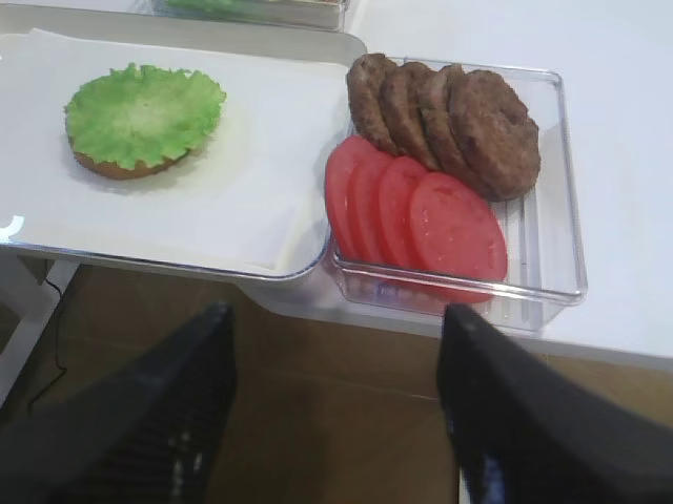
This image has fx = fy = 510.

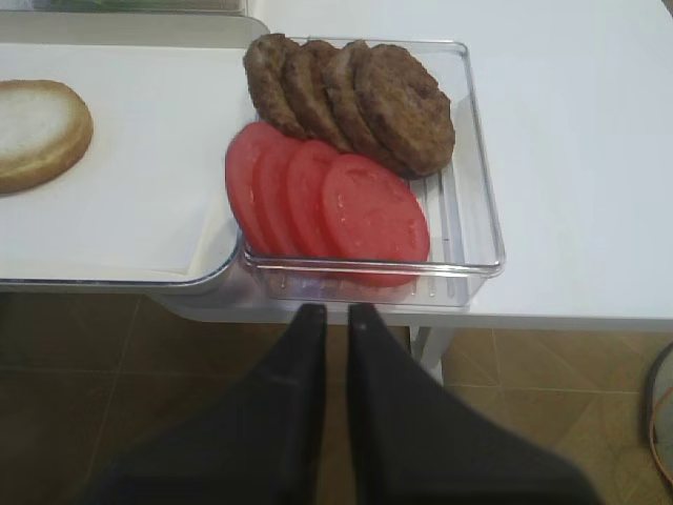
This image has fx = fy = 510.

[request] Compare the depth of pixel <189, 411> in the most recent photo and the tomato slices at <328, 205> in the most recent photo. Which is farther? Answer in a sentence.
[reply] The more distant is pixel <189, 411> in the most recent photo.
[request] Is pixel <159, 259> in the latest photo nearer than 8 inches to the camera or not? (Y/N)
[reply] N
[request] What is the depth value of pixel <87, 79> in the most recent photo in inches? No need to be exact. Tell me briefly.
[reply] 16 inches, roughly.
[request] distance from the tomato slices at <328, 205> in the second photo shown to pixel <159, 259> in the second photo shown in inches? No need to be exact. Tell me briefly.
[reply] Best guess: 4 inches.
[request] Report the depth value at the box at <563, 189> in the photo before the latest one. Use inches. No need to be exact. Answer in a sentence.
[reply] It's about 12 inches away.
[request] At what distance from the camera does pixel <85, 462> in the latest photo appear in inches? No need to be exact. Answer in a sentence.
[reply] I'd estimate 39 inches.
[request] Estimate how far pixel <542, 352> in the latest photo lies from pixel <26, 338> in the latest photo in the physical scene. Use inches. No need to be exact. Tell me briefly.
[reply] Approximately 45 inches.
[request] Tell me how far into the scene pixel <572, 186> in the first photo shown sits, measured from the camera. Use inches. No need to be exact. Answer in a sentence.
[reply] Pixel <572, 186> in the first photo shown sits about 12 inches away.
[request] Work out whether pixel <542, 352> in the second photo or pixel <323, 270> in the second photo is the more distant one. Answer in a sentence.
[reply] Pixel <542, 352> in the second photo sits farther back.
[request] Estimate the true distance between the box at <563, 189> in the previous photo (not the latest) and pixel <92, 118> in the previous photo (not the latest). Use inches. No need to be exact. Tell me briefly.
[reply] Approximately 13 inches.
